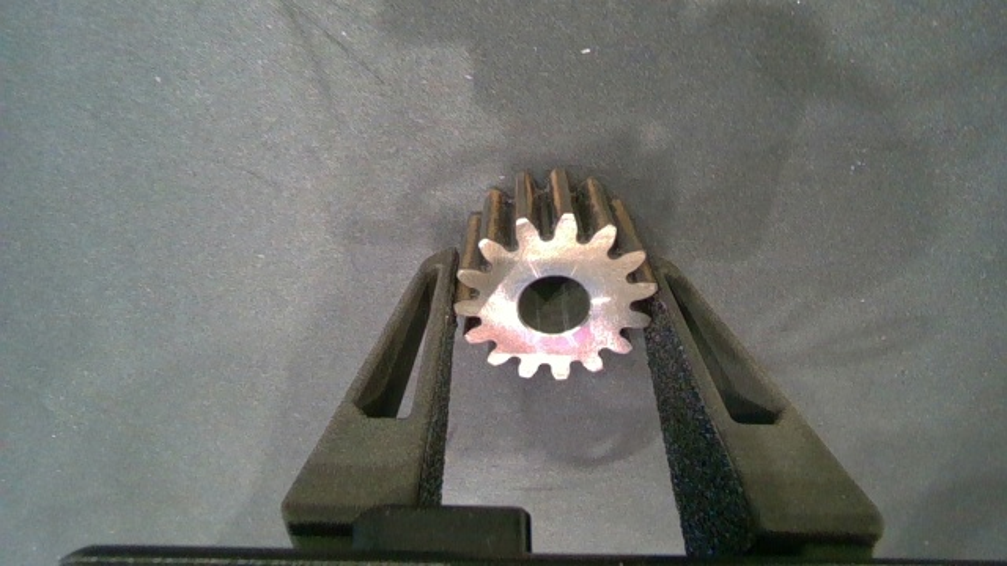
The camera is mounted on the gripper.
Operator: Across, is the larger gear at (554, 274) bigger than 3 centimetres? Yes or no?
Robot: Yes
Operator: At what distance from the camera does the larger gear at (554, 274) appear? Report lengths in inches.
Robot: Looks like 4.1 inches.
